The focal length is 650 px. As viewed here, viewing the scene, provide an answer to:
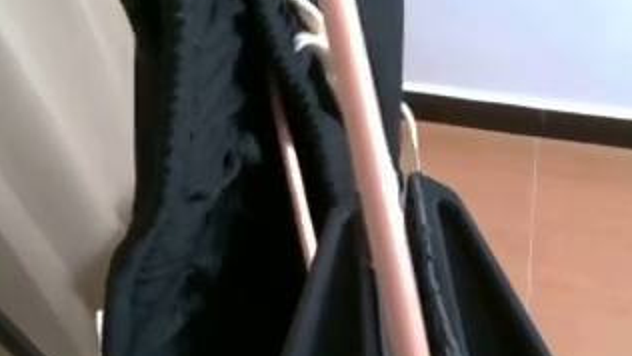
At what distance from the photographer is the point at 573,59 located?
1.39 metres

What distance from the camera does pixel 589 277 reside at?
4.201ft

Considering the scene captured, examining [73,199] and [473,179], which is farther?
[473,179]

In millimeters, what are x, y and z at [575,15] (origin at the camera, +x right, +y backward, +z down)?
(530, -1319, -331)

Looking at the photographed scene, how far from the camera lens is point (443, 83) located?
1532mm

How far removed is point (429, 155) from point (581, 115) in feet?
1.16

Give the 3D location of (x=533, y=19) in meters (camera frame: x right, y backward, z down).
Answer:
(0.453, -1.349, -0.329)

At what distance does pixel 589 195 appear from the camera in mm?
1416

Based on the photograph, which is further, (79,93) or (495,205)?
(495,205)

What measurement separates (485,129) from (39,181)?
1008 millimetres

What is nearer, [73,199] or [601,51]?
[73,199]

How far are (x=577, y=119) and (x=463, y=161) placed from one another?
27.3cm

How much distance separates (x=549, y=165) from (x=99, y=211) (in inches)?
38.51

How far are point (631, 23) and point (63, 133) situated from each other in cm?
107.9

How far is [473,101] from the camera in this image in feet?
5.01

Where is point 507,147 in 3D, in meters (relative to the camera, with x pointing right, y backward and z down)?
(0.458, -1.530, -0.075)

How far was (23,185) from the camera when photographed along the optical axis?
1014 mm

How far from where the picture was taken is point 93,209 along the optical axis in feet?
3.74

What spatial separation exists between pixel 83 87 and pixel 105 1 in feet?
0.49

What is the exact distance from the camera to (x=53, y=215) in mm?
1087

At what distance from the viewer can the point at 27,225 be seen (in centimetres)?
102.6
